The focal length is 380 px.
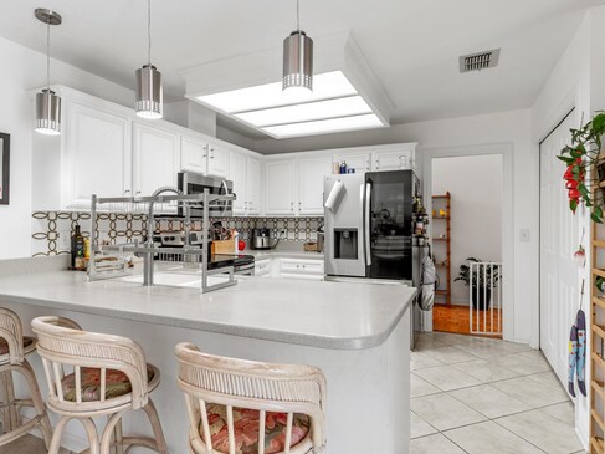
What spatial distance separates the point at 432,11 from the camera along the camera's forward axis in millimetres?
2212

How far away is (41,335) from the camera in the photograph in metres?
1.37

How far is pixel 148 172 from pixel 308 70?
2045mm

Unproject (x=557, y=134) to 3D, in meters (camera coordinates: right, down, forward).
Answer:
(2.08, -0.76, 3.18)

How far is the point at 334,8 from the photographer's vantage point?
6.95 feet

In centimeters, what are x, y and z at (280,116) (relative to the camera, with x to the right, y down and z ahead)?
(-18, -88, 302)

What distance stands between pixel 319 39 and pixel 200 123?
1.86 m

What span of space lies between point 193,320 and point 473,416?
7.29 feet

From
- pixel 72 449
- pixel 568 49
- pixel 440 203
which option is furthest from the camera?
pixel 440 203

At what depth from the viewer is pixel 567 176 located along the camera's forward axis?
221 centimetres

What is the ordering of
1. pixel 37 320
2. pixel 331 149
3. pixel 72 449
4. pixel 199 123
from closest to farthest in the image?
pixel 37 320 < pixel 72 449 < pixel 199 123 < pixel 331 149

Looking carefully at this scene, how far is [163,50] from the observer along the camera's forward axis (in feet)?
8.48

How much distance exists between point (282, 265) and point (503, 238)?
251 centimetres

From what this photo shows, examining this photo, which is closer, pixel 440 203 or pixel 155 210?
pixel 155 210

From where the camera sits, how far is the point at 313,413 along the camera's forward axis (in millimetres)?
1099

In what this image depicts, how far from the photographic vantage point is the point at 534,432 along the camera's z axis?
96.1 inches

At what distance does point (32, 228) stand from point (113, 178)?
2.05 feet

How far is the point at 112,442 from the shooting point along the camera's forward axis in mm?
1742

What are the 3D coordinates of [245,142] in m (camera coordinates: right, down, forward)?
(-0.80, -1.18, 5.27)

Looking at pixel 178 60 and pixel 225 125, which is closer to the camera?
pixel 178 60

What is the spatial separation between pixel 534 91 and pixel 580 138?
155cm

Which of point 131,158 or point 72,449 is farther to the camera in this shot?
point 131,158

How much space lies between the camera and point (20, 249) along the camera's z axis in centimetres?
249
